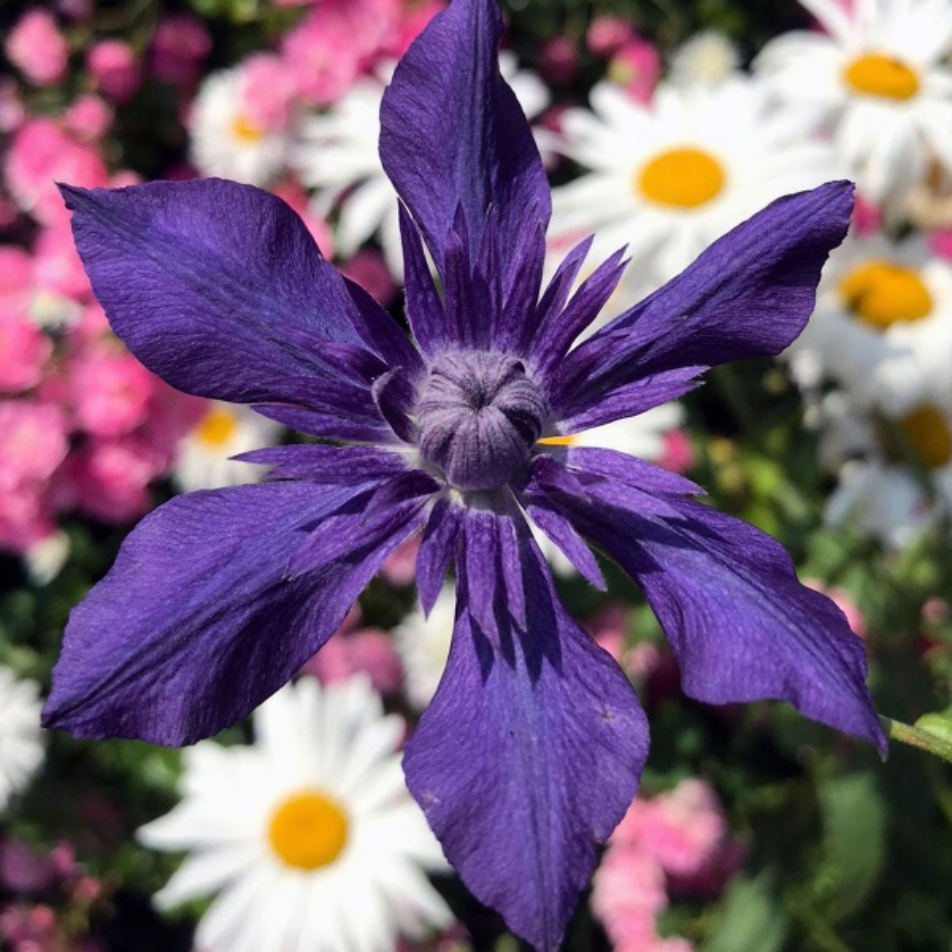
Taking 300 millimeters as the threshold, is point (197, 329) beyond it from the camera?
No
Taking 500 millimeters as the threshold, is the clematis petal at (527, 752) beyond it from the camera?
No
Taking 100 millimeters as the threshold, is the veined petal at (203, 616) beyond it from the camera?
Yes
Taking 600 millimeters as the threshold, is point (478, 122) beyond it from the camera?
No
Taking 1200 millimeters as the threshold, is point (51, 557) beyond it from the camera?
No
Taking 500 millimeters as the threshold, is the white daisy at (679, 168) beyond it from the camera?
No
